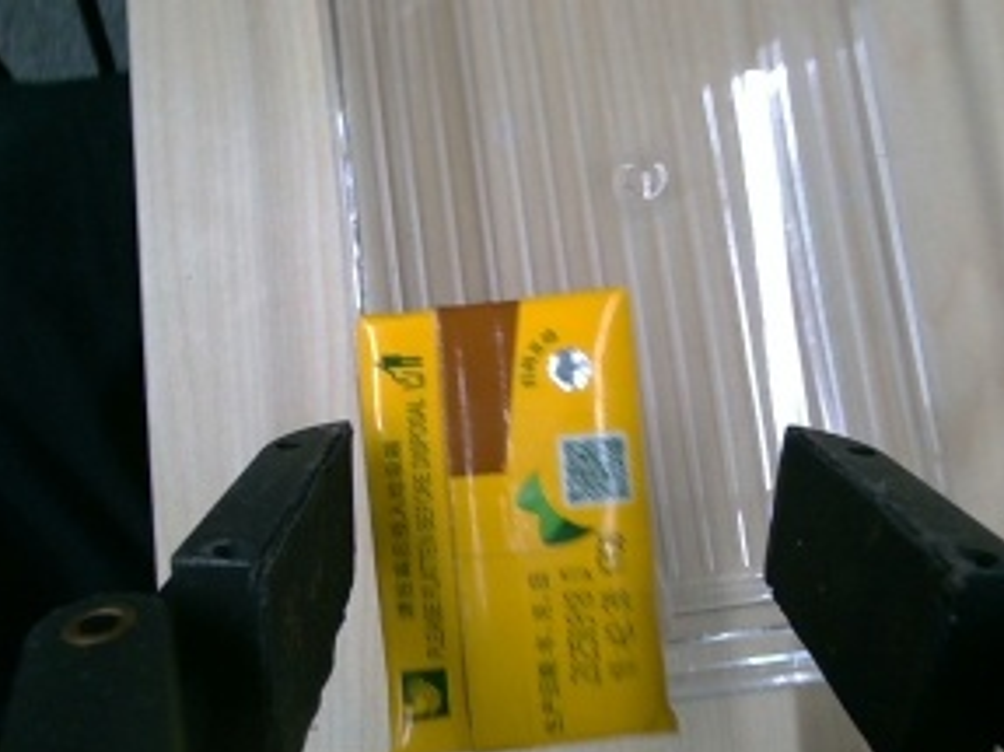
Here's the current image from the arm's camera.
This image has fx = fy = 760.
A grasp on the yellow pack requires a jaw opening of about 0.037 m.
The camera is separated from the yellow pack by 0.104 m.
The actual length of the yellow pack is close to 0.059 m.
